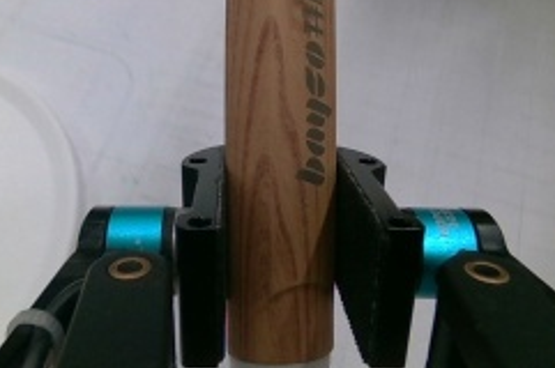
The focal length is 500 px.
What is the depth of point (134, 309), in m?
0.063
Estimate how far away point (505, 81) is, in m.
0.305
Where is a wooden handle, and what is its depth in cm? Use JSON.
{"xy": [279, 148], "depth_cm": 8.8}
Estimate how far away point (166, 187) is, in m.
0.271
